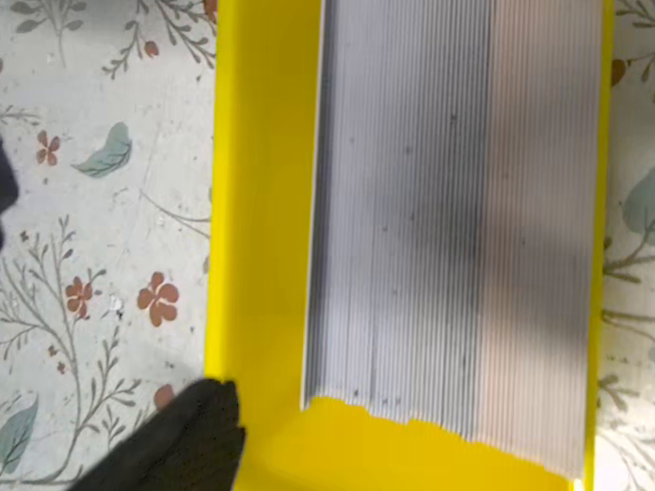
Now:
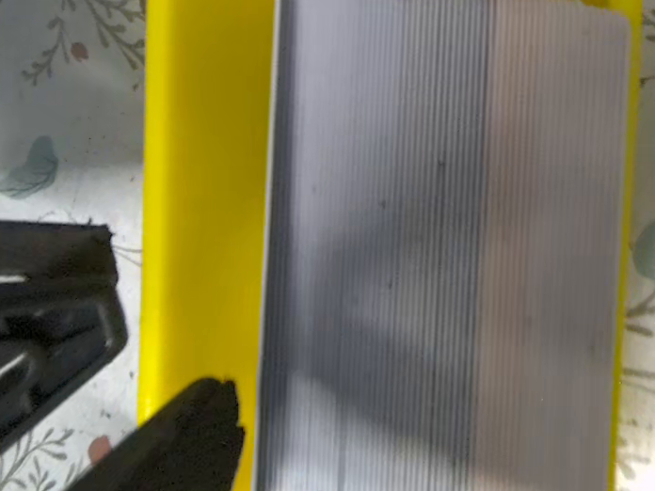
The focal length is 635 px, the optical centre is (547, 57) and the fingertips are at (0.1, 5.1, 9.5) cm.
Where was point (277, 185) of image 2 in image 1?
[322, 144]
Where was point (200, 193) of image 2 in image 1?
[259, 163]
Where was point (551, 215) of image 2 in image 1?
[540, 156]
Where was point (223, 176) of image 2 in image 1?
[278, 148]
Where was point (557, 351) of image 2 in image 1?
[546, 265]
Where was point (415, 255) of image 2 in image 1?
[432, 191]
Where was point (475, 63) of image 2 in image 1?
[480, 35]
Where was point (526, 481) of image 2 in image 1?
[523, 374]
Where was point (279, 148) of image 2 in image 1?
[324, 114]
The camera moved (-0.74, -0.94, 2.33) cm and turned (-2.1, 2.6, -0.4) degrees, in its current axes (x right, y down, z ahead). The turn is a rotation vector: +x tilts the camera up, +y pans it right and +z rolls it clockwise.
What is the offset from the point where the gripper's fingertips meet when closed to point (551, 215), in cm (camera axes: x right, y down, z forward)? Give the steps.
Same point in image 1: (540, 156)
Lens distortion: small
Without the rotation = (540, 156) rotated by (2.1, -2.6, 0.4) degrees = (511, 132)
Shift in y = 132 − 215 = -83 px
Pixels from centre = 132 − 57 = 75 px
Depth = (focal length × move down − pixels from centre × move ahead) / shift = (635 × (-0.94) − 75 × 2.33) / (-83) = (-596.9 − 174.75) / (-83) = -771.65 / (-83) = 9.3 cm
Right of the camera = (x − centre x) × depth / focal length = (551 − 547) × 9.3 / 635 = 0.1 cm
Down from the camera = (y − centre y) × depth / focal length = (215 − 57) × 9.3 / 635 = 2.3 cm
From the fingertips = (right, down, depth) − fingertips = (0.1, 2.3, 9.3) − (0.1, 5.1, 9.5) = (0.0, -2.8, -0.2) cm
Would closing now pinch that exact spot? no
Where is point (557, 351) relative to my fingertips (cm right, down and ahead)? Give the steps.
Same point in image 1: (546, 265)
Lens distortion: small
Without the rotation = (546, 265) rotated by (2.1, -2.6, 0.4) degrees = (516, 240)
Shift in y = 240 − 351 = -111 px
Pixels from centre = 240 − 57 = 183 px
Depth = (focal length × move down − pixels from centre × move ahead) / shift = (635 × (-0.94) − 183 × 2.33) / (-111) = (-596.9 − 426.39) / (-111) = -1023.29 / (-111) = 9.2 cm
Right of the camera ≈ 0.2 cm
Down from the camera ≈ 4.0 cm
From the fingertips = (right, down, depth) − fingertips = (0.2, 4.0, 9.2) − (0.1, 5.1, 9.5) = (0.1, -1.1, -0.3) cm
Would closing now pinch that exact spot? maybe
